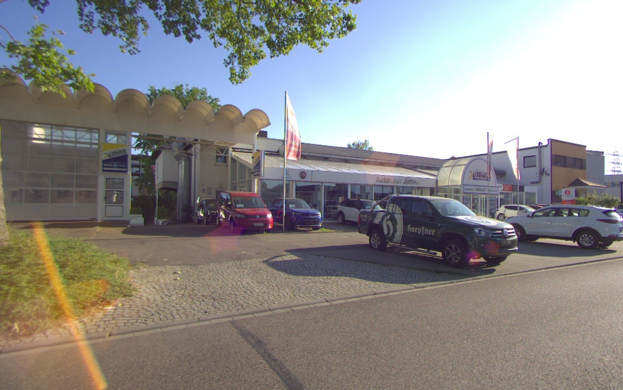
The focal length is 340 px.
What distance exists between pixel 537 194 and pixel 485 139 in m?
20.5

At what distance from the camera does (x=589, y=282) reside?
6.62 metres

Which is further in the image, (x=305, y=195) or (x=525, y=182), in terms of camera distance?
(x=525, y=182)

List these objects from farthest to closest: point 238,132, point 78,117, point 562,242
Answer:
1. point 238,132
2. point 78,117
3. point 562,242

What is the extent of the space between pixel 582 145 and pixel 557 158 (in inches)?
222

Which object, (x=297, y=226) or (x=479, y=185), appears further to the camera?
(x=479, y=185)

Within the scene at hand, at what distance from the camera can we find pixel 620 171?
2859 inches

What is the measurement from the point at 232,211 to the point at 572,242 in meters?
14.6

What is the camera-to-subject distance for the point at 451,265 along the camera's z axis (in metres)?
8.29

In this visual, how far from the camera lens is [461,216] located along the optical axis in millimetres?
8623

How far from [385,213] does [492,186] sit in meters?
20.1

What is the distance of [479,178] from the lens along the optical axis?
2618cm

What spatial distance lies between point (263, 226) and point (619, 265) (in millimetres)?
12527

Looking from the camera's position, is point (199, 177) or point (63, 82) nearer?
point (63, 82)

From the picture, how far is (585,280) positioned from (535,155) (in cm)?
3832

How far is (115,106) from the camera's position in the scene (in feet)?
54.4

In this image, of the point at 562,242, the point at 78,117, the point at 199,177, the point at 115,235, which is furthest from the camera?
the point at 199,177

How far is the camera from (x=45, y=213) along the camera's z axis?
15.4 metres

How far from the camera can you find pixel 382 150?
132 ft

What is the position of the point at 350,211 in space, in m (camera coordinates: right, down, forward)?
(2.28, 0.92, 19.91)

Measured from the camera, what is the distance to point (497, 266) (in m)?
8.49

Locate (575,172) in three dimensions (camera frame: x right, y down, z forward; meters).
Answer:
(32.23, -2.59, 40.33)

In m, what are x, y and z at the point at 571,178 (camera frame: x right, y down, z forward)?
(31.28, -1.92, 39.65)
